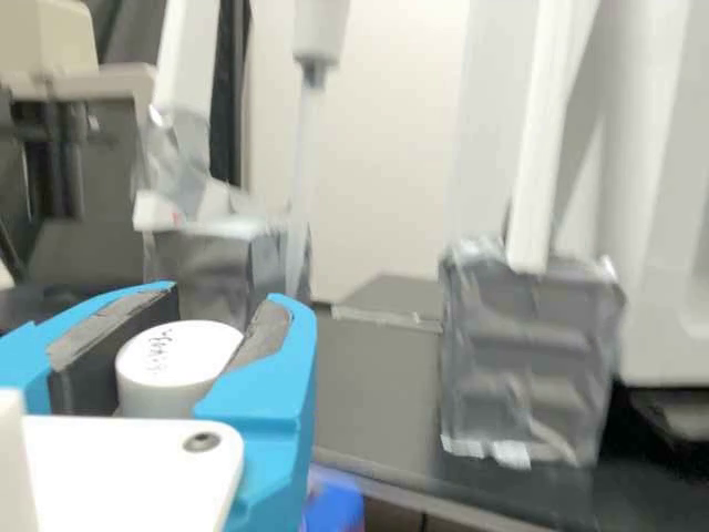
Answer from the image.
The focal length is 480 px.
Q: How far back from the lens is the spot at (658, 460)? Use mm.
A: It's 285 millimeters away.
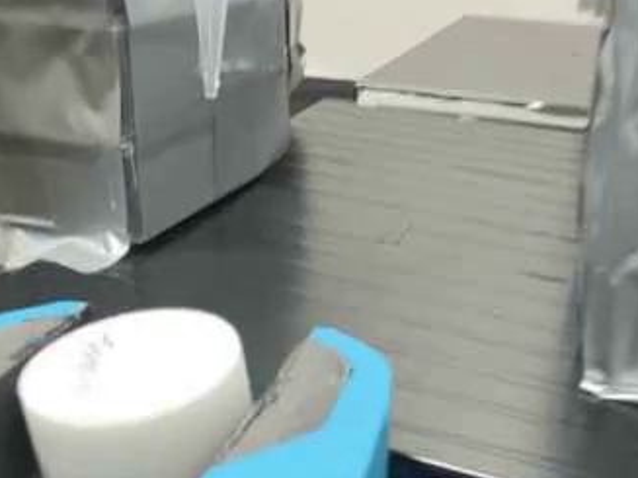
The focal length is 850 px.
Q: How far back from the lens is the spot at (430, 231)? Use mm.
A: It's 308 millimeters away.
